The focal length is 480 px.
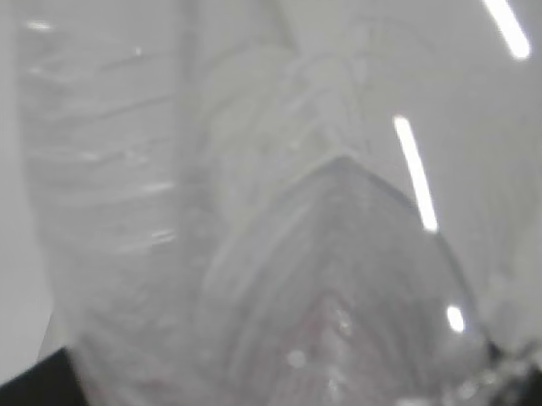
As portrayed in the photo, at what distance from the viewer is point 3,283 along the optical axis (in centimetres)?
40.9

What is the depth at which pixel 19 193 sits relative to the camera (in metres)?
0.45

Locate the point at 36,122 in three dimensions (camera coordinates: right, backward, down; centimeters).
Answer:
(-21.0, -43.2, -7.2)

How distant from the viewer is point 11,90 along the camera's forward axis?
1.408 feet

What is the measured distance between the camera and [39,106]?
43.3cm

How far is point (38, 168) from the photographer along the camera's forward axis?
0.42m

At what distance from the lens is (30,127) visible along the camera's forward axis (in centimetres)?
43.3

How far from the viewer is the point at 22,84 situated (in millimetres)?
435

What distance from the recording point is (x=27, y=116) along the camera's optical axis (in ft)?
1.43

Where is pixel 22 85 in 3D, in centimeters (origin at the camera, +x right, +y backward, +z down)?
(-22.4, -43.6, -10.6)

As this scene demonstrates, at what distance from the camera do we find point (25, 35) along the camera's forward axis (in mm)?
426

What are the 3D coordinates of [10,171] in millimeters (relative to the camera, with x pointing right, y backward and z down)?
(-237, -442, -29)
